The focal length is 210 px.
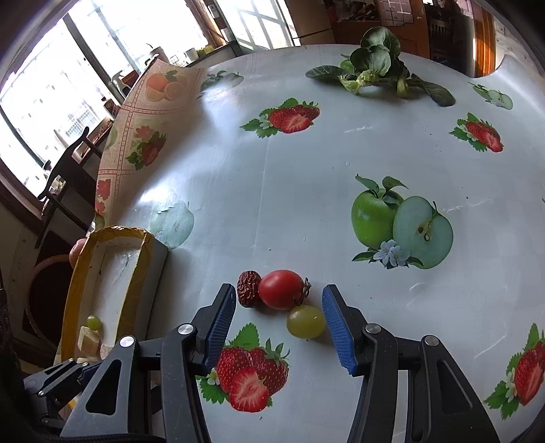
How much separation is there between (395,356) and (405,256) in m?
0.098

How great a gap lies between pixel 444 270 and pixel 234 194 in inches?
7.93

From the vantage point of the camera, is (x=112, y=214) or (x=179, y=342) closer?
(x=179, y=342)

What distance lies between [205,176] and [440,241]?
0.815 feet

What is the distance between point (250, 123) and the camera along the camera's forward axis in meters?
0.234

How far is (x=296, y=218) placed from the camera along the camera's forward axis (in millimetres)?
177

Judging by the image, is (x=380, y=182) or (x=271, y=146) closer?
(x=380, y=182)

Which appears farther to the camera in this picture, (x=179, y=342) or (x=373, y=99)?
(x=373, y=99)

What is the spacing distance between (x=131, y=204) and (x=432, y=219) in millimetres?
402

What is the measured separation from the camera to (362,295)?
0.136 meters

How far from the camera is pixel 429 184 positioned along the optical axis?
0.148 m

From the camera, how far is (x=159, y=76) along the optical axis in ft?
0.895

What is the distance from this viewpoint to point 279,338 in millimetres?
142

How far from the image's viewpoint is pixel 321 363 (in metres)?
0.123

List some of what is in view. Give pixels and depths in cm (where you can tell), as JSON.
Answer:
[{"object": "leafy green vegetable", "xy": [378, 68], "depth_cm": 19.2}, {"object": "fruit-print cloth", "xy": [307, 191], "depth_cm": 18.2}, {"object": "wrinkled red date", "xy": [249, 288], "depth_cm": 15.3}, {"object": "green grape", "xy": [306, 321], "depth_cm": 12.5}, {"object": "chair", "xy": [65, 170]}, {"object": "red cherry tomato", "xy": [281, 289], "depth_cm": 13.6}]

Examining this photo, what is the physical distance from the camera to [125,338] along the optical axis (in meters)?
0.062

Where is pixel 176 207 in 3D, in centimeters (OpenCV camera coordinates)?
(-12.4, -3.3, 23.6)

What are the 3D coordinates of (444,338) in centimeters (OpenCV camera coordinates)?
(11.5, 7.2, 9.7)
